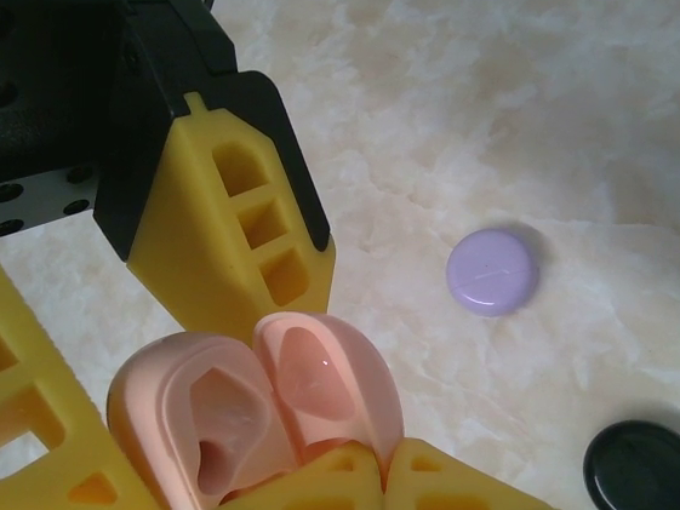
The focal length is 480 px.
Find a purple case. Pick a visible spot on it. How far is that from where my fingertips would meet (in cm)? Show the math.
Where the fingertips would meet: pixel (386, 467), depth ≈ 9.3 cm
Purple case: pixel (491, 271), depth ≈ 25.6 cm
Forward = object depth − fingertip depth = 25.6 − 9.3 = 16.3 cm
Right of the fingertips ≈ 5.7 cm
Down from the fingertips ≈ -4.4 cm
Total distance = √(forward² + right² + down²) = √(16.3² + 5.7² + (-4.4)²) = 17.8 cm
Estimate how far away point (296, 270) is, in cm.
10.2
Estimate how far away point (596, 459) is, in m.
0.22
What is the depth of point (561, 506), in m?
0.23
